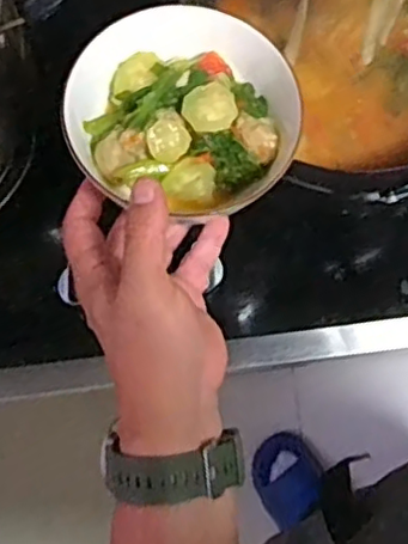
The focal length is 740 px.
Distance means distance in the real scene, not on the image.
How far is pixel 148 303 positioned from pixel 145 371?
3.6cm

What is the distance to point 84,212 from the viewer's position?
0.454 m

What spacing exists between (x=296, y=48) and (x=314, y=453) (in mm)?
1038

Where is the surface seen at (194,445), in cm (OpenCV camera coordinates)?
(-0.4, 8.9, 40.4)

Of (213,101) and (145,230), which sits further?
(213,101)

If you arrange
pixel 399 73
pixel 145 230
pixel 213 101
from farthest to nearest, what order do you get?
pixel 399 73 > pixel 213 101 > pixel 145 230

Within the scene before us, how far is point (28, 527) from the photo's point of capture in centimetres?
173.2

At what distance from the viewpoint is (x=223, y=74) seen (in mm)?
458

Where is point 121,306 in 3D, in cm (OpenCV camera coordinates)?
(-4.3, 1.7, 39.6)

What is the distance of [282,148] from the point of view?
0.450m

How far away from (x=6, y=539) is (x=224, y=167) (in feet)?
4.734

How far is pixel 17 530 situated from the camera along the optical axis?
1714mm

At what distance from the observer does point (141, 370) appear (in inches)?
15.71

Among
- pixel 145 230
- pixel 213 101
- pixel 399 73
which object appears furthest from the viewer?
pixel 399 73

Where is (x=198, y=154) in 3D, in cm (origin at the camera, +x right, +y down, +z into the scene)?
(-0.4, -7.2, 44.8)

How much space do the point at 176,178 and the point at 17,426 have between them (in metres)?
1.385

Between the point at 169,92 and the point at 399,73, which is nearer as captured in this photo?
the point at 169,92

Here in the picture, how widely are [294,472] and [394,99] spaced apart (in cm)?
100.0

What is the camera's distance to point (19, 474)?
1.721m

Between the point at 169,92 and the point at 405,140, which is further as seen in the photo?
the point at 405,140

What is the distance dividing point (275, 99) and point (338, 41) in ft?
0.635

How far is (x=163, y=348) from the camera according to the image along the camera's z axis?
1.292 feet

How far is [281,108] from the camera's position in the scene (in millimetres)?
457
